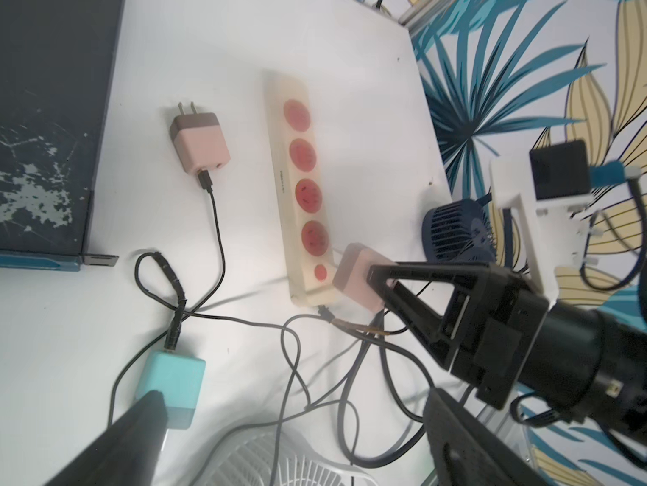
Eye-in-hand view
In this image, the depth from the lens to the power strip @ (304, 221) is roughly twelve inches.
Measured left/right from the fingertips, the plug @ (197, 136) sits three inches to the left.
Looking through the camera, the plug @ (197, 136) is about ten inches away.
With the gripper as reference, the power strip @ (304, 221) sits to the right.
